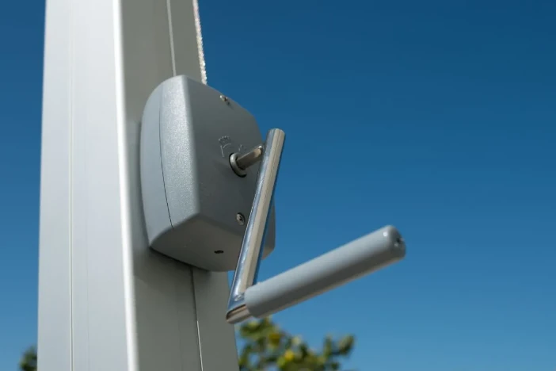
Compute the depth of the gray plastic housing in camera coordinates. Answer in inches. No need to be exact.
Answer:
Roughly 26 inches
If you measured the gray plastic housing with a tape, what would you get along its longest side (inches)? No need to be exact.
Answer:
Roughly 5 inches
